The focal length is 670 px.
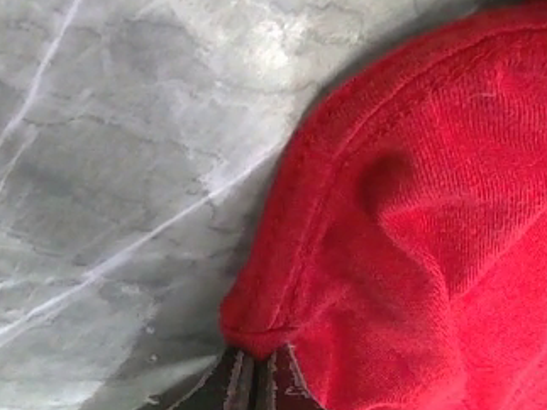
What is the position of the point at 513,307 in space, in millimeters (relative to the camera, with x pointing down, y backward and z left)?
(29, -184, -68)

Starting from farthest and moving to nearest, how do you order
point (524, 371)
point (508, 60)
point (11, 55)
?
point (524, 371), point (508, 60), point (11, 55)

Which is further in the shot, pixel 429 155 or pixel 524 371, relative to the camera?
pixel 524 371

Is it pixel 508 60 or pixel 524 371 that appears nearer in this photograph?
pixel 508 60

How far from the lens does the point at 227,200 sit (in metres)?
0.12

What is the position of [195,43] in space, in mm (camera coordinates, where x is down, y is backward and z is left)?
(-23, -98, 11)

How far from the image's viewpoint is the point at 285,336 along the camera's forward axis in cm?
13.7

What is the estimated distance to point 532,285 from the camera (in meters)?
0.18

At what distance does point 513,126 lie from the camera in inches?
4.92

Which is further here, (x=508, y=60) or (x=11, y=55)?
(x=508, y=60)

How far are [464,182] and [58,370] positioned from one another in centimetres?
8.9

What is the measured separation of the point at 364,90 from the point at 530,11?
3.1cm

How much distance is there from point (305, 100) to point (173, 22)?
2.8 cm

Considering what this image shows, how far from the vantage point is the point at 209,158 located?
11.3 centimetres

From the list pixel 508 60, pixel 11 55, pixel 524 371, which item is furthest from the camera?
pixel 524 371

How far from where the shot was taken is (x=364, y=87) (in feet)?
0.37

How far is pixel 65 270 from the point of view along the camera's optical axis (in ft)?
0.38

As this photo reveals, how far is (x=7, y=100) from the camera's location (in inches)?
3.63

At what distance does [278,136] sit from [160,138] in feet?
0.07

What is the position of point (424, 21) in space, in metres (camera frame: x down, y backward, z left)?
(-0.030, -0.111, -0.025)

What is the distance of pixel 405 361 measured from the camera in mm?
154

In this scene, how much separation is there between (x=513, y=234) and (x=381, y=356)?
0.04 meters

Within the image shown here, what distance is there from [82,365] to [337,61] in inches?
3.12
